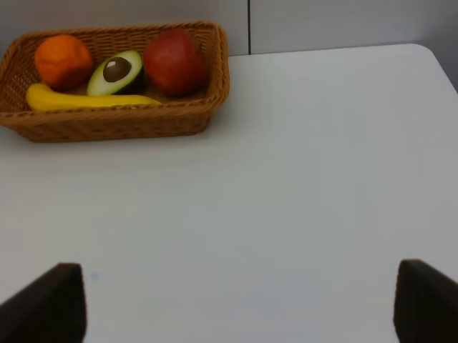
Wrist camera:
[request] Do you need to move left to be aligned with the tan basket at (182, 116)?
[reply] Yes.
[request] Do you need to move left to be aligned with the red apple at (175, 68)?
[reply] Yes.
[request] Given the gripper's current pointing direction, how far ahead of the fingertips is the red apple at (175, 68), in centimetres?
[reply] 44.4
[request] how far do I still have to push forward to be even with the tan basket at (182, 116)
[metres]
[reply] 0.376
